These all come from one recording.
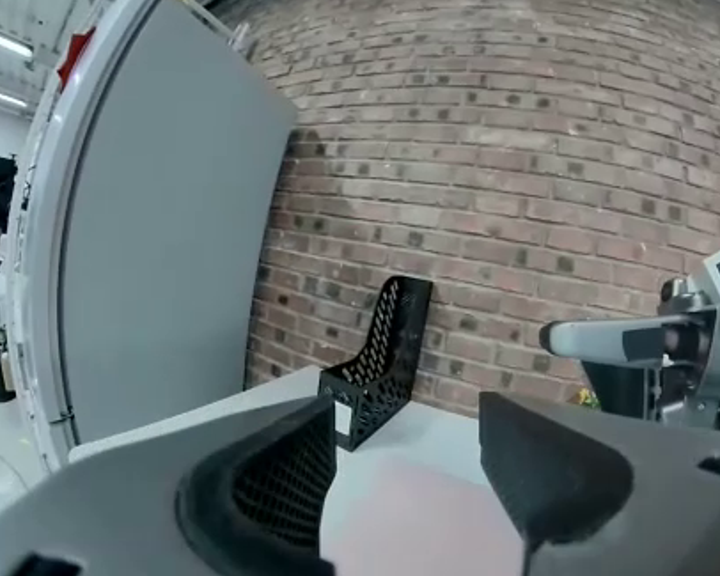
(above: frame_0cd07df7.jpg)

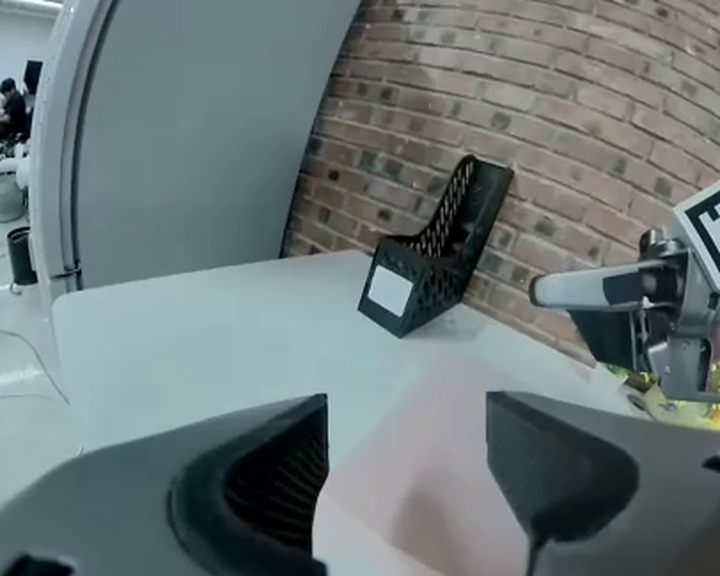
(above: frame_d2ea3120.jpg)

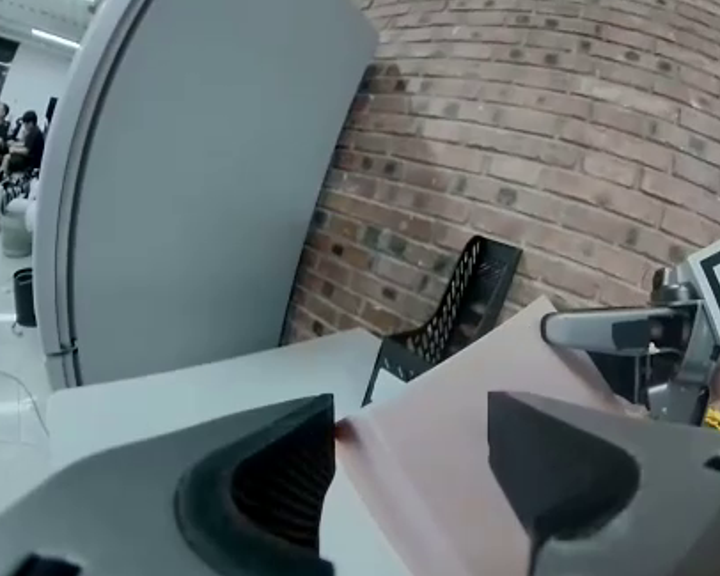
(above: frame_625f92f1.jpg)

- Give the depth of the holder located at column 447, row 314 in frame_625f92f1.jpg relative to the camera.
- 48.6 cm
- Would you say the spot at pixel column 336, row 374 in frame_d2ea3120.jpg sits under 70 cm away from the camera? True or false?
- true
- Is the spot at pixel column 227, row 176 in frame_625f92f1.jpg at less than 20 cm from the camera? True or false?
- false
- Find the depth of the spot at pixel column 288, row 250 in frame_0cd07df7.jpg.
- 81.4 cm
